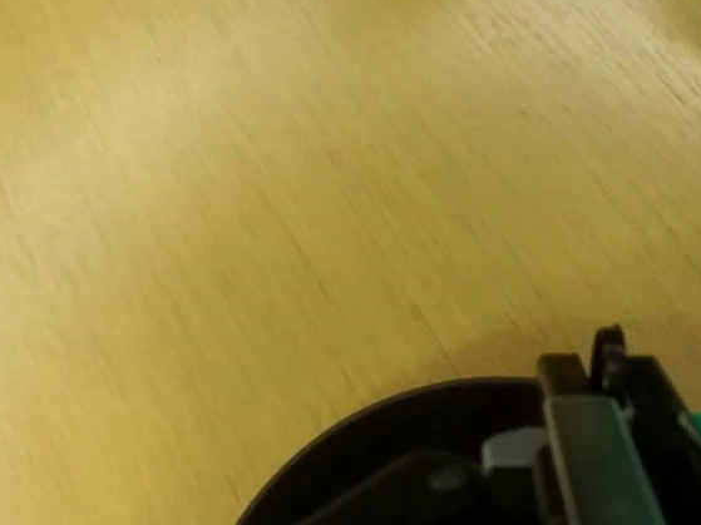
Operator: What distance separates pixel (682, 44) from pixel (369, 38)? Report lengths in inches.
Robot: 4.9
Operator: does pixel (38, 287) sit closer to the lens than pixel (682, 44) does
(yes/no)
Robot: no
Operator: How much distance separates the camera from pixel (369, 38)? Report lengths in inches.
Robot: 15.1
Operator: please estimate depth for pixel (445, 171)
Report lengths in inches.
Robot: 13.8
